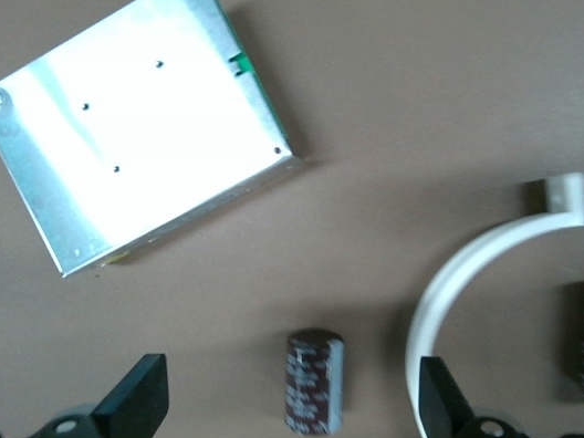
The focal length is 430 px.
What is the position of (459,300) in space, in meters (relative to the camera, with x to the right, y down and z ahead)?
(0.091, 0.044, 0.226)

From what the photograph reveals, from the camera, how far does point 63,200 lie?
0.706 ft

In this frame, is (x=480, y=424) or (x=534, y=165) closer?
(x=480, y=424)

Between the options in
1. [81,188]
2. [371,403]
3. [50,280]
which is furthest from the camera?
[50,280]

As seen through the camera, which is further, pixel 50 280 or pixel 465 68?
pixel 50 280

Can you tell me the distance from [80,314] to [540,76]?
28.9 centimetres

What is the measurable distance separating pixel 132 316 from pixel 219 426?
0.082 m

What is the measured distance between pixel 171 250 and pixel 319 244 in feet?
0.277

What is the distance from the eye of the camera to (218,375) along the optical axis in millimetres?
250

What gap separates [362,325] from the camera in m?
0.235

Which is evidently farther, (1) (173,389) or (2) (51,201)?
(1) (173,389)

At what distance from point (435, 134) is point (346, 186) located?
2.14 inches

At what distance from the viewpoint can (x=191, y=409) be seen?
25.4cm

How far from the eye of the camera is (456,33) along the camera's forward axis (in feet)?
0.714

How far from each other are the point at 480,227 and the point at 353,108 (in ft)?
0.304

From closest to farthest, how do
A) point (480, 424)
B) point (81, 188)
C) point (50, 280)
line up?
1. point (480, 424)
2. point (81, 188)
3. point (50, 280)

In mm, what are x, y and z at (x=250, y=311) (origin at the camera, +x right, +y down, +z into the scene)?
(-23, 52, 245)

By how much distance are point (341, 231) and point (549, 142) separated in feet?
0.388

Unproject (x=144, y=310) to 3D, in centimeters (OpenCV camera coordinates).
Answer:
(-8.5, 5.3, 25.5)

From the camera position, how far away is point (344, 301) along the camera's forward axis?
23.6cm

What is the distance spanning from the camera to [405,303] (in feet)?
0.756

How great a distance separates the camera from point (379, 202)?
0.752ft

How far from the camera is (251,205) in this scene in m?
0.241
